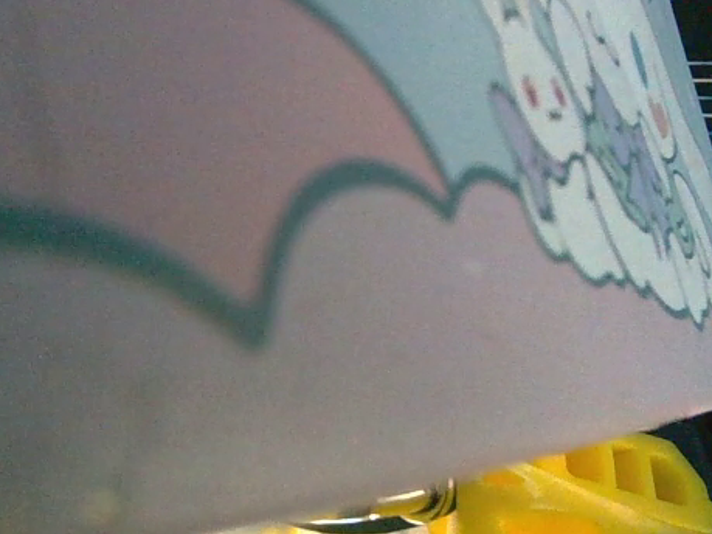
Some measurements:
point [570, 236] camera depth: 8cm
point [67, 233] distance from lens: 4cm
dist point [67, 233] to point [481, 179]: 4cm
point [587, 277] depth from viewpoint: 8cm
larger camera distance point [382, 104] or point [577, 269]: point [577, 269]
camera-to-point [481, 179] distance: 7cm
camera-to-point [537, 317] distance: 7cm
